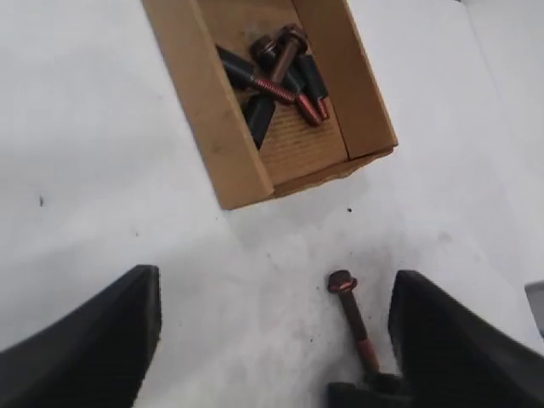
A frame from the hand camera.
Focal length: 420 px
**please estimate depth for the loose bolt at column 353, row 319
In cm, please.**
That's 28.3 centimeters.

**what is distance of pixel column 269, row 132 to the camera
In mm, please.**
Roughly 286 millimeters.

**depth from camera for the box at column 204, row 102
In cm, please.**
Around 22.5 centimeters.

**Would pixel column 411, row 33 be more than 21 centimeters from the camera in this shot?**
yes

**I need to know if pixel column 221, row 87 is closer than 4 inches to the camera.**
no

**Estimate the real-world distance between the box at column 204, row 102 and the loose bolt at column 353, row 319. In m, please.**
Roughly 0.172 meters.

